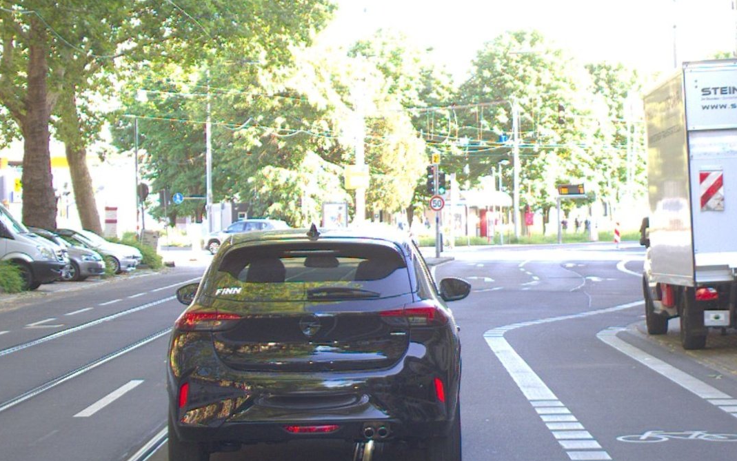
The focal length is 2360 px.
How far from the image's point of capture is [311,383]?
12740mm

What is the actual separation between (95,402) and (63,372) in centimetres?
425

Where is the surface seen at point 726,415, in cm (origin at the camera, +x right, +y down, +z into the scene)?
(271, 139, 1784)

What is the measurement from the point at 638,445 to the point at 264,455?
3195 mm

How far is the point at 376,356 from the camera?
507 inches

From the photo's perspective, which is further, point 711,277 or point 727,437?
point 711,277

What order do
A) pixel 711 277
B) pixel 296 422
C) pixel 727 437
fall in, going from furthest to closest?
pixel 711 277 > pixel 727 437 > pixel 296 422

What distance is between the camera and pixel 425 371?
12.8 meters

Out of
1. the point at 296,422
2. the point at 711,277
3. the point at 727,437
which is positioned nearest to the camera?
the point at 296,422

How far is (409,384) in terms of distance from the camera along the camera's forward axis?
1288cm

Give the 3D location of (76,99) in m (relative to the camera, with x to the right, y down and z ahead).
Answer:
(-8.97, -4.00, 72.84)

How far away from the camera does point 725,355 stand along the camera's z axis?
25.5 meters

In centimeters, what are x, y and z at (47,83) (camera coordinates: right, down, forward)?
(-1006, -455, 7432)

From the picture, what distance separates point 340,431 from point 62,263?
45.7 meters

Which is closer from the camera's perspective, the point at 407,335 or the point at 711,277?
the point at 407,335

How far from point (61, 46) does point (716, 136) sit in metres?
48.5

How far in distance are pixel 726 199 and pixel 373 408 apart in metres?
13.1

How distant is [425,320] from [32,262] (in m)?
44.4

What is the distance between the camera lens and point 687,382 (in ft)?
69.4

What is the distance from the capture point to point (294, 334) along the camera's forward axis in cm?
1290

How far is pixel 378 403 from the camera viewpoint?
41.0 ft

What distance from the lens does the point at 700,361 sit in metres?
24.7

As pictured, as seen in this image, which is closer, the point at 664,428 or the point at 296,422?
the point at 296,422
